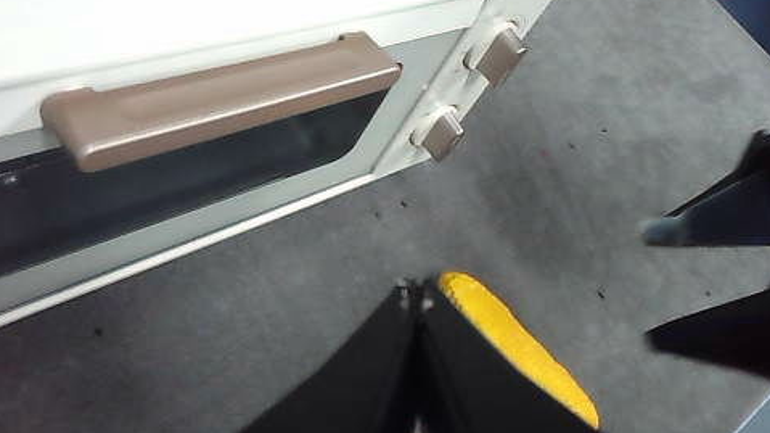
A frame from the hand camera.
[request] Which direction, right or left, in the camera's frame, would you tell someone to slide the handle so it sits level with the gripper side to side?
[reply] Right.
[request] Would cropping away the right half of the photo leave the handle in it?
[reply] Yes.
